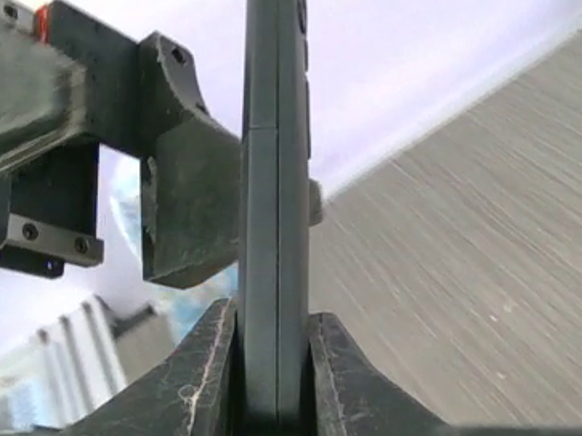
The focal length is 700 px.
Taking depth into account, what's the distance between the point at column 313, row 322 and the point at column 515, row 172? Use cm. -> I get 60.6 centimeters.
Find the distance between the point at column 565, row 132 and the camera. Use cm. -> Close to 70.2 centimeters.
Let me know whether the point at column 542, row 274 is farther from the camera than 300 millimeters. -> Yes
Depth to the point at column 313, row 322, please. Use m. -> Estimated at 0.129 meters.
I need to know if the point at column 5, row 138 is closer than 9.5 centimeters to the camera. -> No
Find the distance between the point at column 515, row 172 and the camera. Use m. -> 0.691 meters from the camera.
